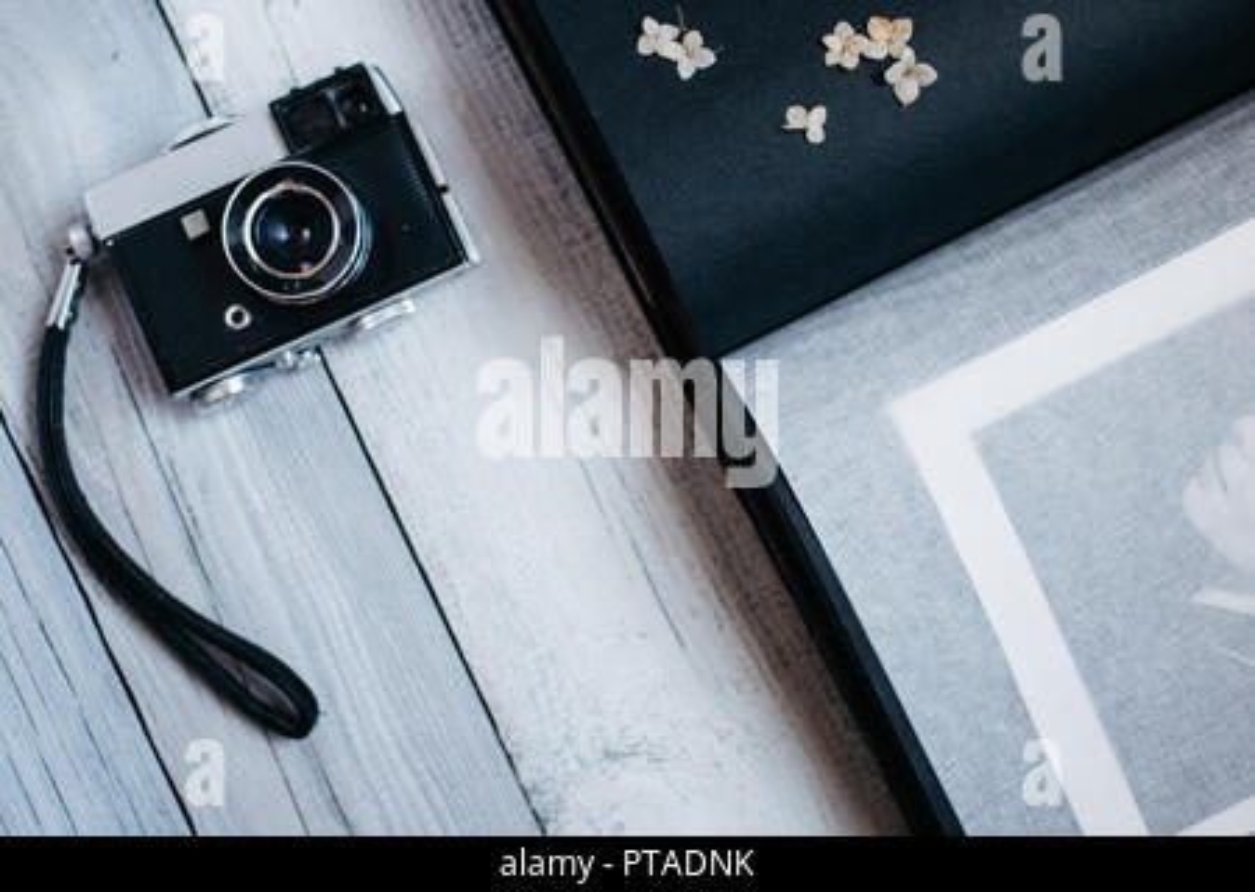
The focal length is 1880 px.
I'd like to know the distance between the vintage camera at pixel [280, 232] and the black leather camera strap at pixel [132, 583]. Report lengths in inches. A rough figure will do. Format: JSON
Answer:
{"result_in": 5}
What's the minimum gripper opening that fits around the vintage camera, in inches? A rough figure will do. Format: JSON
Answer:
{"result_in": 4}
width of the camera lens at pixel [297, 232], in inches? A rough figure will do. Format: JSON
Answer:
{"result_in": 2}
